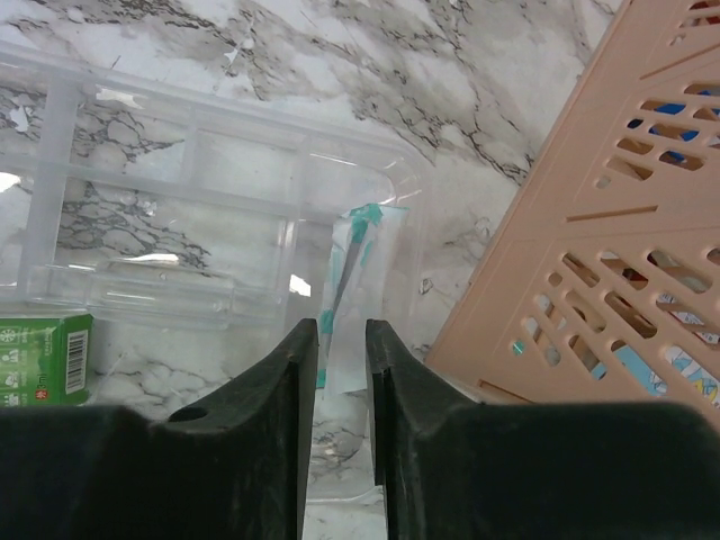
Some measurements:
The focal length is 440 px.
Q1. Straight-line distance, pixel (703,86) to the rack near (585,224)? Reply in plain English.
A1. Around 2.6in.

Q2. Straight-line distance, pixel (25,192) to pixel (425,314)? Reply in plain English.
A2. Around 7.0in.

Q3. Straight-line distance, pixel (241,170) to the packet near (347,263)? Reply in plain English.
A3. Around 2.5in.

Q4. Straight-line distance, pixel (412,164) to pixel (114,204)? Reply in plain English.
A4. Around 5.3in.

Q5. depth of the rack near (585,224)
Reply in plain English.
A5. It's roughly 7.1in from the lens.

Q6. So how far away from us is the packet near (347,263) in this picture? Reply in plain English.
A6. Roughly 7.2in.

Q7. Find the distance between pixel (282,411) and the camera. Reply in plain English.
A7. Roughly 3.3in.

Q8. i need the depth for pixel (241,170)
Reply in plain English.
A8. Depth: 7.6in.

